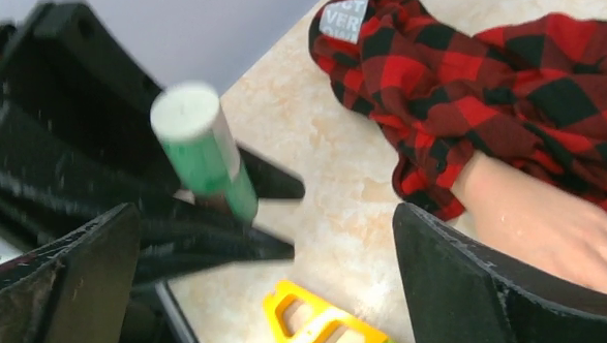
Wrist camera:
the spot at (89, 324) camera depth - 0.10m.
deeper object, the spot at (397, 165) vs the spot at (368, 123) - The spot at (368, 123).
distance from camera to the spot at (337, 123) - 0.55m.
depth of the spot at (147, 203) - 0.16m.
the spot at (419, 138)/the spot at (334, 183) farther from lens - The spot at (334, 183).
